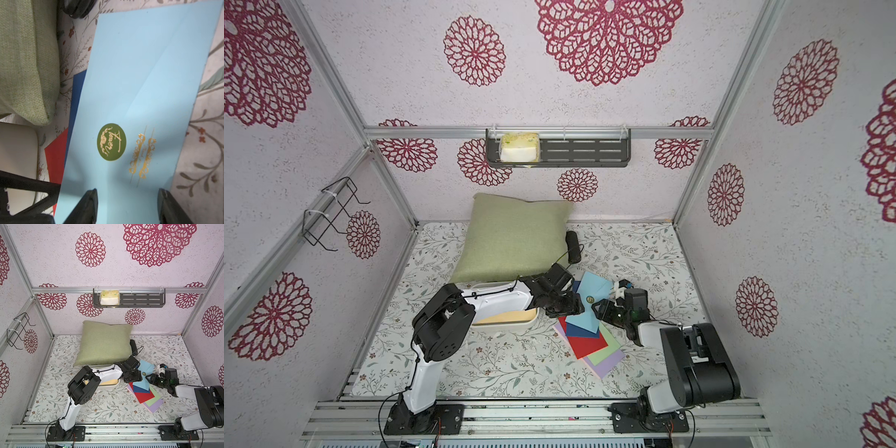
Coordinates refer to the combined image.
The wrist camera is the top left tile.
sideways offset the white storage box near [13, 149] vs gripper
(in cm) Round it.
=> Left: 17 cm
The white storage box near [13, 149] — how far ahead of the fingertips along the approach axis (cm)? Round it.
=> ~10 cm
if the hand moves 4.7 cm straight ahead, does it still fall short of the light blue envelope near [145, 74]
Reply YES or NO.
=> YES
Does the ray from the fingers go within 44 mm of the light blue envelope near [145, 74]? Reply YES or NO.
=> NO
